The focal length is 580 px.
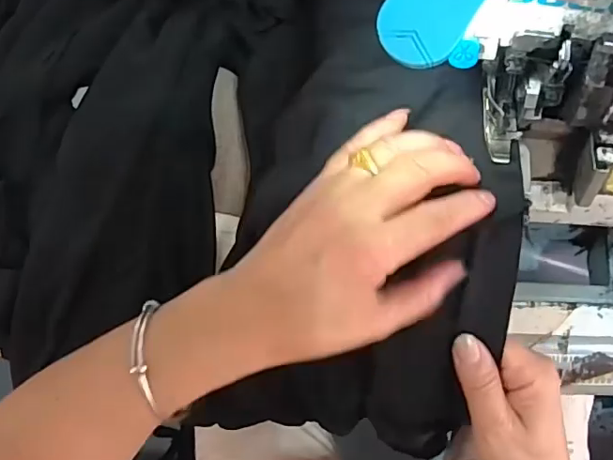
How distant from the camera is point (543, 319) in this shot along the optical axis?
0.367 m

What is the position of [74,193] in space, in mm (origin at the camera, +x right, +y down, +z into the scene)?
(-168, -30, 393)

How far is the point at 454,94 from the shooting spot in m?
0.310

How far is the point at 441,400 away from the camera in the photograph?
12.98 inches

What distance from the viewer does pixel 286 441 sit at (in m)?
0.547

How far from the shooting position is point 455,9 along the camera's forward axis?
19.2cm

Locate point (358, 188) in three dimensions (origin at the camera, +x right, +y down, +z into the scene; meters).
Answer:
(0.023, -0.019, 0.262)

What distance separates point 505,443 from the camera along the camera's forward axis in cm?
28.4

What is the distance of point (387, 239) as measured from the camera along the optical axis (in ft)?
0.830

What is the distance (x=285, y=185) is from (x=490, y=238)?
0.405 feet

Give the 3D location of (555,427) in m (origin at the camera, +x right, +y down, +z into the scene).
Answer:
(0.138, 0.110, 0.287)

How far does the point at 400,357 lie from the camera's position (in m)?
0.324

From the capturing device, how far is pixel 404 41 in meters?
0.198

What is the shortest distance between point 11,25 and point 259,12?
0.243 metres
